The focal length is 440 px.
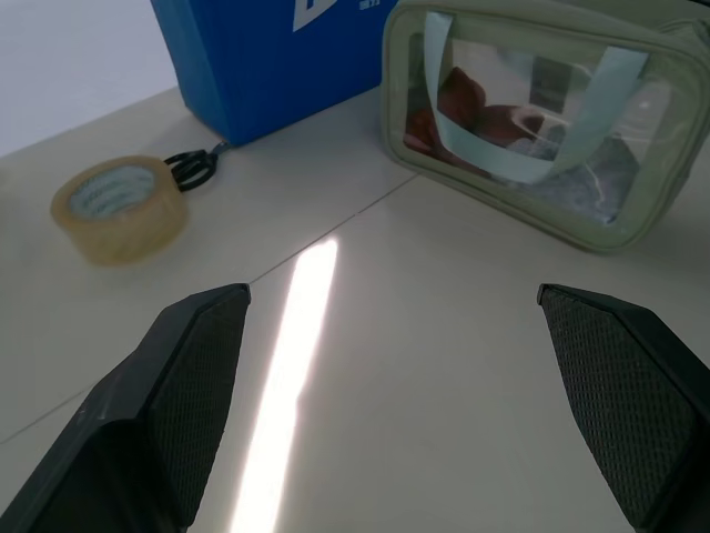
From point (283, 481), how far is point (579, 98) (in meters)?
0.314

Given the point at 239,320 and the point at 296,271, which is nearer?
the point at 239,320

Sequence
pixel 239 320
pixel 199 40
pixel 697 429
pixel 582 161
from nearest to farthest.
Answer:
pixel 697 429 → pixel 239 320 → pixel 582 161 → pixel 199 40

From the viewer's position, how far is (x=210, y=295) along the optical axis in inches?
3.33

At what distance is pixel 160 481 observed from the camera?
63 mm

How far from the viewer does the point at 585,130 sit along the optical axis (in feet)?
0.969

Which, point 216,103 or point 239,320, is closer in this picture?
point 239,320

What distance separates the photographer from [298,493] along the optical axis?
0.243 metres

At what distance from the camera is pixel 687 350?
0.069 meters

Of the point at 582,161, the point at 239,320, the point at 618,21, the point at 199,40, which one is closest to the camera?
the point at 239,320

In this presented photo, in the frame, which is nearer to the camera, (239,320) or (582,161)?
(239,320)

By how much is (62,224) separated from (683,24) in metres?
0.479

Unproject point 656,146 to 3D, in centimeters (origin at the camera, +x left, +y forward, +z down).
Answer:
(-19.4, 27.7, -7.9)

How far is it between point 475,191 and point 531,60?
0.400 feet

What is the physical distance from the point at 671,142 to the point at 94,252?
447 mm

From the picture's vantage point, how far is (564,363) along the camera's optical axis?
0.298 ft

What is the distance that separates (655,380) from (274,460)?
23.4 centimetres

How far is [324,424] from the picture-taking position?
269 millimetres

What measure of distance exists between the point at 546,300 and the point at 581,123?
0.250m

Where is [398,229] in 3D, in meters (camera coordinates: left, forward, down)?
(-0.039, 0.385, -0.035)

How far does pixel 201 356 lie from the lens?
0.073m

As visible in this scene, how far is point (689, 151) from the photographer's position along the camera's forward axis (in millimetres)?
273

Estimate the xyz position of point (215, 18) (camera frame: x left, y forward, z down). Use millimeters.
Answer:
(126, 396, -230)
